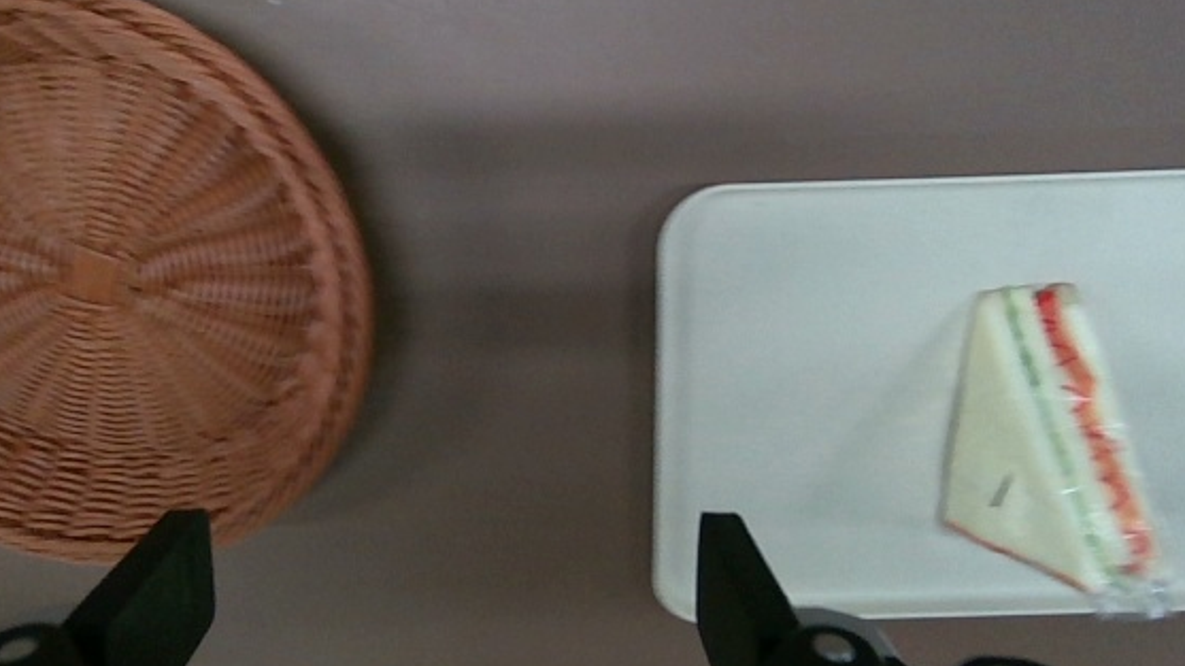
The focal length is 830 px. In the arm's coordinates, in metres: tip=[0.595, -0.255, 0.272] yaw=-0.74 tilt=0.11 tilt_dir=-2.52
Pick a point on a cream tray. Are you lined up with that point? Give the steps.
Cream tray: at (794, 377)
Where the gripper would land: (507, 218)
Error right in the picture ≈ 0.154 m
Error up in the picture ≈ -0.091 m
Picture right, in the arm's axes = (cos(yaw), sin(yaw)) = (cos(-0.74), sin(-0.74)) = (0.738, -0.674)
Picture up, in the arm's axes = (-sin(yaw), cos(yaw)) = (0.674, 0.738)
Move = error right * picture right + error up * picture up = 0.154 * (0.738, -0.674) + (-0.091) * (0.674, 0.738) = (0.052, -0.171) m
Target = tip + move = (0.595, -0.255) + (0.052, -0.171) = (0.647, -0.426) m
Distance to move = sqrt(0.052^2 + (-0.171)^2) = 0.179 m
Lined up (within 0.02 m)? 0.179 >= 0.02, so no
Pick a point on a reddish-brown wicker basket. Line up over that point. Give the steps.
Reddish-brown wicker basket: at (94, 271)
Where the gripper would land: (507, 218)
Error right in the picture ≈ -0.213 m
Error up in the picture ≈ -0.024 m
Picture right, in the arm's axes = (cos(yaw), sin(yaw)) = (cos(-0.74), sin(-0.74)) = (0.738, -0.674)
Picture up, in the arm's axes = (-sin(yaw), cos(yaw)) = (0.674, 0.738)
Move = error right * picture right + error up * picture up = -0.213 * (0.738, -0.674) + (-0.024) * (0.674, 0.738) = (-0.173, 0.126) m
Target = tip + move = (0.595, -0.255) + (-0.173, 0.126) = (0.422, -0.129) m
Distance to move = sqrt((-0.173)^2 + 0.126^2) = 0.214 m
Lined up already (within 0.02 m)? 0.214 >= 0.02, so no
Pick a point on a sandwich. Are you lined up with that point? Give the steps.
Sandwich: at (1049, 441)
Where the gripper would land: (507, 218)
Error right in the picture ≈ 0.255 m
Error up in the picture ≈ -0.096 m
Picture right, in the arm's axes = (cos(yaw), sin(yaw)) = (cos(-0.74), sin(-0.74)) = (0.738, -0.674)
Picture up, in the arm's axes = (-sin(yaw), cos(yaw)) = (0.674, 0.738)
Move = error right * picture right + error up * picture up = 0.255 * (0.738, -0.674) + (-0.096) * (0.674, 0.738) = (0.123, -0.243) m
Target = tip + move = (0.595, -0.255) + (0.123, -0.243) = (0.718, -0.498) m
Distance to move = sqrt(0.123^2 + (-0.243)^2) = 0.272 m
Lined up (within 0.02 m)? 0.272 >= 0.02, so no
